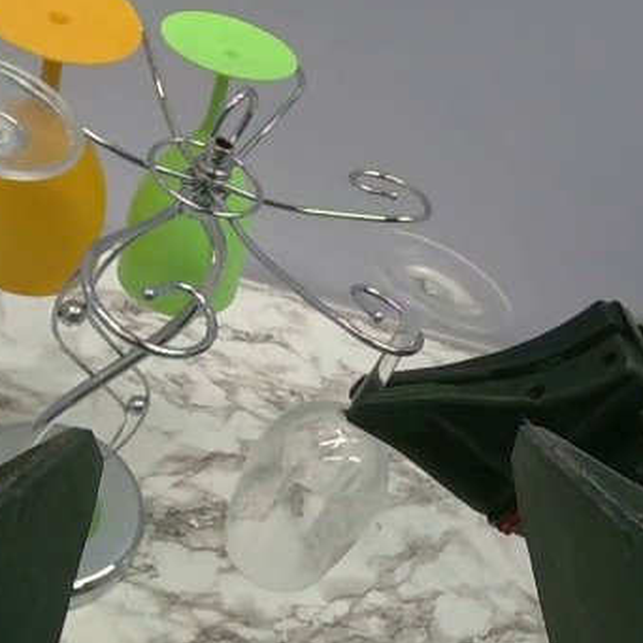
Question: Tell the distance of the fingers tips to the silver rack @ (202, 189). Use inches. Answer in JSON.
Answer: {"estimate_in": 8.7}

